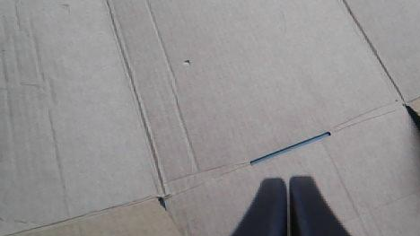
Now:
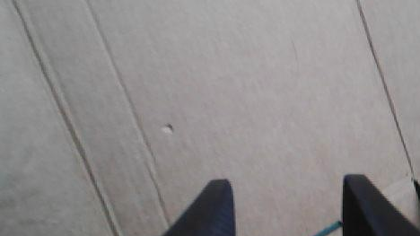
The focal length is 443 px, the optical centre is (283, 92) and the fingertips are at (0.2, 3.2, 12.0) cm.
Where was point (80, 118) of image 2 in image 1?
[132, 56]
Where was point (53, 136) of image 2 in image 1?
[114, 63]
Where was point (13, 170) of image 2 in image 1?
[86, 76]
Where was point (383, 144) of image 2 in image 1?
[368, 76]
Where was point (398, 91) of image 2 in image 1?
[377, 38]
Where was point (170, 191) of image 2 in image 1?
[184, 100]
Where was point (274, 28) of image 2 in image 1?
[266, 4]
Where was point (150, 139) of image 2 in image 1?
[174, 68]
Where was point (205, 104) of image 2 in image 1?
[214, 49]
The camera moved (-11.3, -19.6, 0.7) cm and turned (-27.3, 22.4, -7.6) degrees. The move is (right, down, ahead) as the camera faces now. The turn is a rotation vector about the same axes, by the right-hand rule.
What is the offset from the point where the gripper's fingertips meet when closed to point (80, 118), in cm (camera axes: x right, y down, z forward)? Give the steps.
Match in image 1: (132, 56)
Lens distortion: small
Corrected for the turn = (132, 56) rotated by (27.3, -22.4, 7.6) degrees = (-149, -287)
Disparity in y = -287 - 118 = -405 px
Pixels from centre = -287 - 92 = -379 px
Depth = (focal length × move down - pixels from centre × move ahead) / disparity = (443 × (-19.6) - (-379) × 0.7) / (-405) = (-8682.8 - (-265.3)) / (-405) = -8417.5 / (-405) = 20.8 cm
Right of the camera = (x - centre x) × depth / focal length = (80 - 283) × 20.8 / 443 = -9.5 cm
Down from the camera = (y - centre y) × depth / focal length = (118 - 92) × 20.8 / 443 = 1.2 cm
From the fingertips = (right, down, depth) - fingertips = (-9.5, 1.2, 20.8) - (0.2, 3.2, 12.0) = (-9.7, -2.0, 8.8) cm
Between the fingers? no
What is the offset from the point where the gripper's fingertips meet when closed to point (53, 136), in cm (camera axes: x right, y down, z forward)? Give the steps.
Match in image 1: (114, 63)
Lens distortion: small
Corrected for the turn = (114, 63) rotated by (27.3, -22.4, 7.6) degrees = (-183, -284)
Disparity in y = -284 - 136 = -420 px
Pixels from centre = -284 - 92 = -376 px
Depth = (focal length × move down - pixels from centre × move ahead) / disparity = (443 × (-19.6) - (-376) × 0.7) / (-420) = (-8682.8 - (-263.2)) / (-420) = -8419.6 / (-420) = 20.0 cm
Right of the camera = (x - centre x) × depth / focal length = (53 - 283) × 20.0 / 443 = -10.4 cm
Down from the camera = (y - centre y) × depth / focal length = (136 - 92) × 20.0 / 443 = 2.0 cm
From the fingertips = (right, down, depth) - fingertips = (-10.4, 2.0, 20.0) - (0.2, 3.2, 12.0) = (-10.6, -1.2, 8.0) cm
Between the fingers? no
